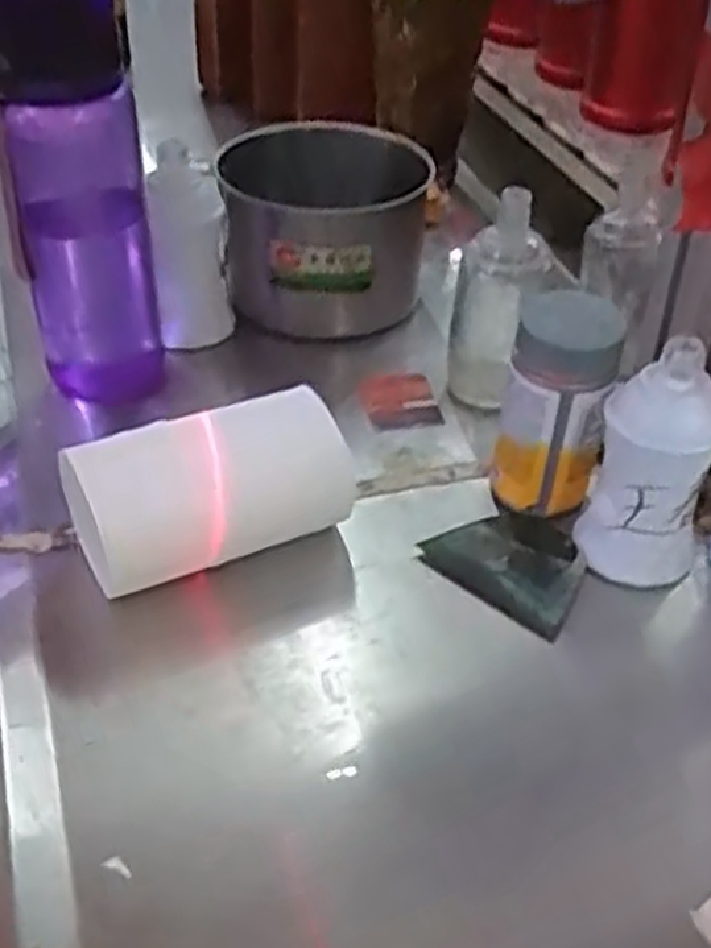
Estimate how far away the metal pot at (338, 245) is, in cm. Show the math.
Opposite edges: (214, 170), (435, 170)
Actual size ≈ 14.6 cm
Size in pixels = 435 − 214 = 221 px
Focal length ≈ 1050 px
Depth = focal length × actual size / size in pixels = 1050 × 14.6 / 221 = 69.4 cm
